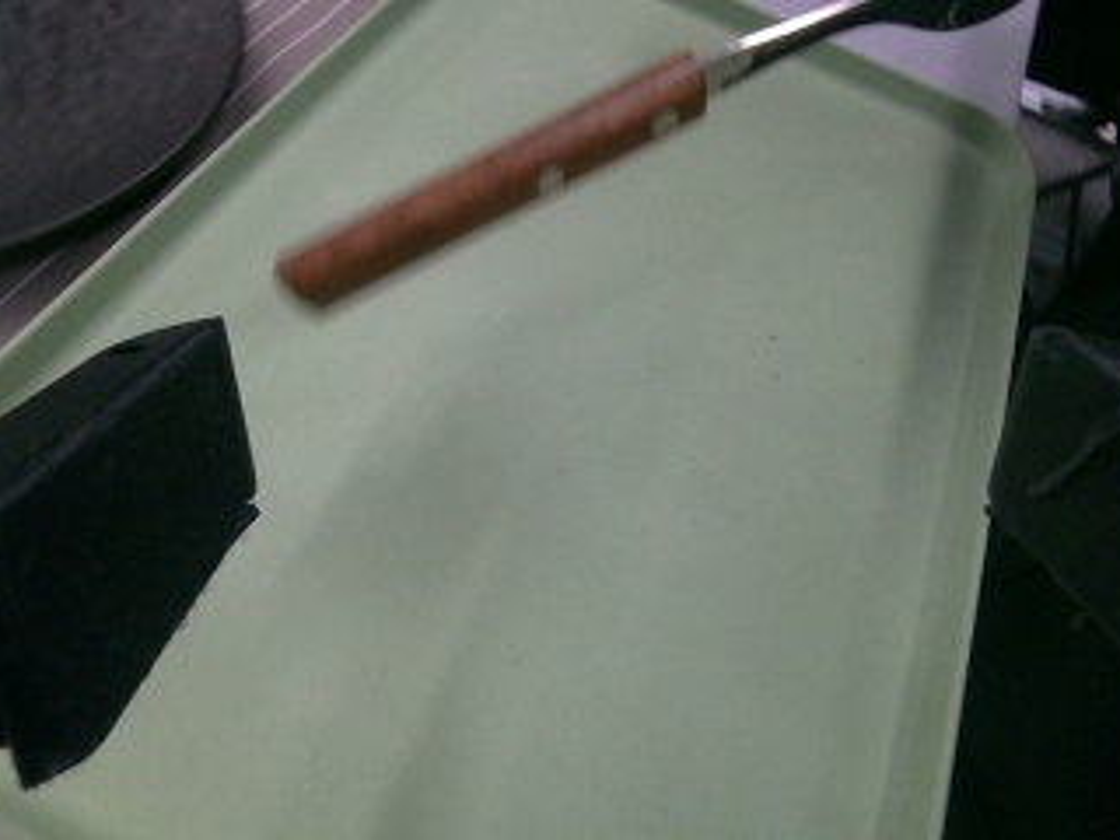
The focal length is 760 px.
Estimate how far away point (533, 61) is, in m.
0.308
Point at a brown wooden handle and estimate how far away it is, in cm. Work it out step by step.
Pixel: (638, 110)
Edge pixels: (292, 287), (700, 78)
Size in the image = sqrt((700 - 292)**2 + (287 - 78)**2) = 458 px
Real size ~ 9.3 cm
Depth = focal length * real size / size in the image = 760 * 9.3 / 458 = 15.4 cm
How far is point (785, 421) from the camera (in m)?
0.242
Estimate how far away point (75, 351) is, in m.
0.211
